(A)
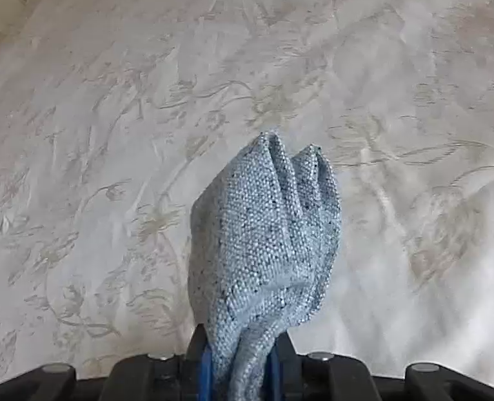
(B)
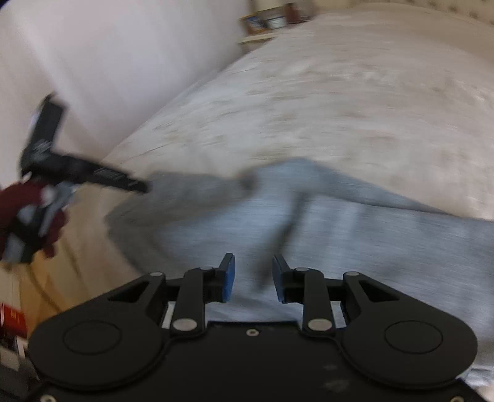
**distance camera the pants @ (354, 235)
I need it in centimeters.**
23.8 centimeters

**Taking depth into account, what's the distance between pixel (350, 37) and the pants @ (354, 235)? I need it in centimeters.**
91.8 centimeters

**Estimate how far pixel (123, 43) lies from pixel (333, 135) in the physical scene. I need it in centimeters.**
139.8 centimeters

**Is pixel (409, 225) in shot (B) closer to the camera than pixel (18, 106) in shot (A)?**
yes

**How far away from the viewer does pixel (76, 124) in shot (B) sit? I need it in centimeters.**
101.9 centimeters

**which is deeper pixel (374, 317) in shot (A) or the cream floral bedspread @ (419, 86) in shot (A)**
the cream floral bedspread @ (419, 86) in shot (A)

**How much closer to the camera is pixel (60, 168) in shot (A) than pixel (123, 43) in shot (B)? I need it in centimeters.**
32.4 centimeters

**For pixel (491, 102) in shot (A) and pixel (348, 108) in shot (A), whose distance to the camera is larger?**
pixel (348, 108) in shot (A)

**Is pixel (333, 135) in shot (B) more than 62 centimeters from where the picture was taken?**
no

